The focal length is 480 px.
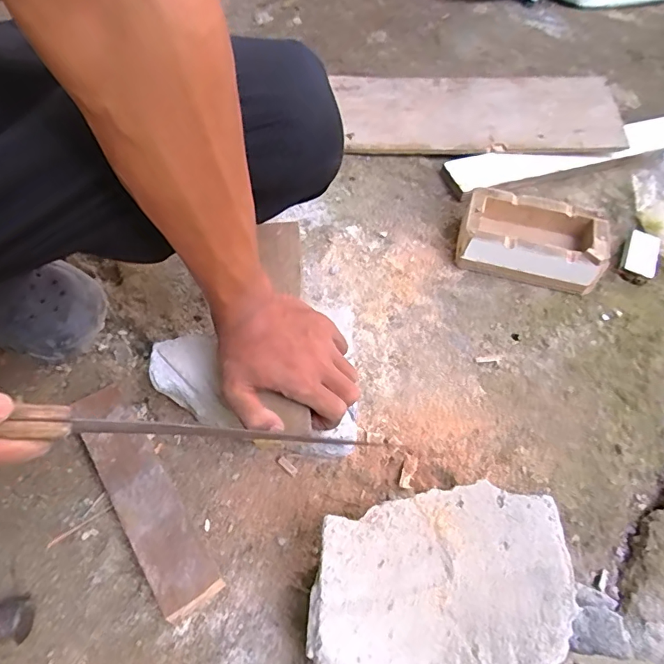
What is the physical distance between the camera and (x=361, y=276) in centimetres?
59.9

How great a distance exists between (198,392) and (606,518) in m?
0.42

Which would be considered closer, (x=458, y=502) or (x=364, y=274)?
(x=458, y=502)

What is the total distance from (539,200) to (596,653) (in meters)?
0.48

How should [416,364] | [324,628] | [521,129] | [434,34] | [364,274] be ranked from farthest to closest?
[434,34] → [521,129] → [364,274] → [416,364] → [324,628]

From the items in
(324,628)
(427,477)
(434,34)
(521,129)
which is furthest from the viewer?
(434,34)

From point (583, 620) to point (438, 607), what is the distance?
155mm

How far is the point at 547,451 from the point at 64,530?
0.47 meters

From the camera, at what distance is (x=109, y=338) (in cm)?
56.1

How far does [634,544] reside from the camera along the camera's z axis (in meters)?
0.47

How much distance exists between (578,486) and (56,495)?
0.51 m

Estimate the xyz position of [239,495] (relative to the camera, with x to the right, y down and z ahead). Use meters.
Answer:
(-0.089, 0.158, 0.461)

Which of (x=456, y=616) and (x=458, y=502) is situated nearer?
(x=456, y=616)

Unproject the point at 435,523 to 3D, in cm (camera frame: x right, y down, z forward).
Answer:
(8.3, 15.3, 37.9)

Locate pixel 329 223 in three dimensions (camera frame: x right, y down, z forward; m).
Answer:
(-0.003, -0.147, 0.646)

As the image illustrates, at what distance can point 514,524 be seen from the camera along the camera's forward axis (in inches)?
15.00

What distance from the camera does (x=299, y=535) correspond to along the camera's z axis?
440 millimetres

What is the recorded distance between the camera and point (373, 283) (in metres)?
0.59

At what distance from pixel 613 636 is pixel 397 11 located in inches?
42.39

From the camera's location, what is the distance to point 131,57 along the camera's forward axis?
0.644ft

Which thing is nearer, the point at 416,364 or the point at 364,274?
the point at 416,364

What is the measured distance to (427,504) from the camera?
1.270ft

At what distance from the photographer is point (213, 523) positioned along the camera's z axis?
446 millimetres
